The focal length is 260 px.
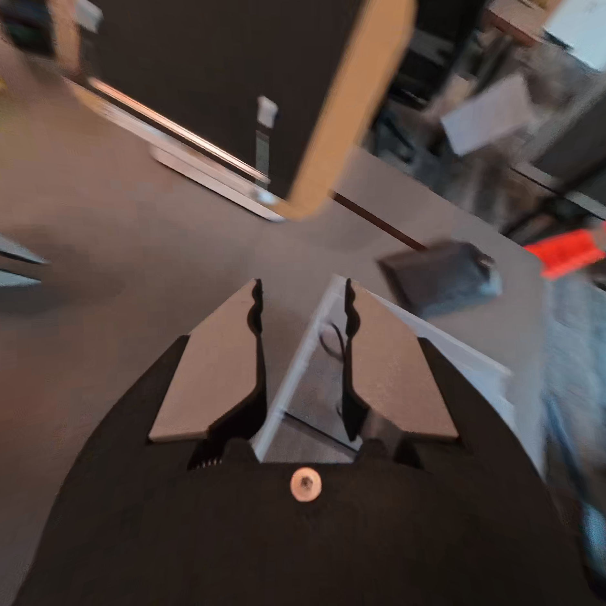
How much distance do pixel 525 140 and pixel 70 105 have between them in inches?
141.19

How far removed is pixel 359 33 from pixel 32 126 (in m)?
0.460

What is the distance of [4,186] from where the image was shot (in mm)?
334

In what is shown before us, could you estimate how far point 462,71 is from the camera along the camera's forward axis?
9.282ft

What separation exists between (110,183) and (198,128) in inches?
6.67

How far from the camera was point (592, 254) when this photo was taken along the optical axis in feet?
4.122

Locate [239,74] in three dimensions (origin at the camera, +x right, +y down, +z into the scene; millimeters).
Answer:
(-65, -235, 272)

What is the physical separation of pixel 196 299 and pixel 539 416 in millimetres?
520

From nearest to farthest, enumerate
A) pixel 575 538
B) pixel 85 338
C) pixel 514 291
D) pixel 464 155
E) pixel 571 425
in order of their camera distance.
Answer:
pixel 85 338
pixel 514 291
pixel 575 538
pixel 571 425
pixel 464 155

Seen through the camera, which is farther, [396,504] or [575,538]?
[575,538]

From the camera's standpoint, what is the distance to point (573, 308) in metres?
1.670

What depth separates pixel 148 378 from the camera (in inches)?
2.98

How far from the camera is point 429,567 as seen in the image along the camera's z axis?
0.040 metres

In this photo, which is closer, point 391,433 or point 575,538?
point 391,433

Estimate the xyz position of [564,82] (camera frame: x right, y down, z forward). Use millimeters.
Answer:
(3598, -3032, 3595)

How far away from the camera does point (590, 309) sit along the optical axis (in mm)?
1705

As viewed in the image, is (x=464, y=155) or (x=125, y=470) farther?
(x=464, y=155)

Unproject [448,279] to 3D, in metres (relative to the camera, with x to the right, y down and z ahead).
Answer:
(0.246, -0.039, 0.440)

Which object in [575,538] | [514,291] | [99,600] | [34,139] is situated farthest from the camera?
[575,538]

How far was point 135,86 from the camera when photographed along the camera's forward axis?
0.298 meters

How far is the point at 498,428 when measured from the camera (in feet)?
0.208

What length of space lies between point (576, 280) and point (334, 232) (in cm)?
229.7

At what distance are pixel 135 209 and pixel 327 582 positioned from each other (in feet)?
1.442
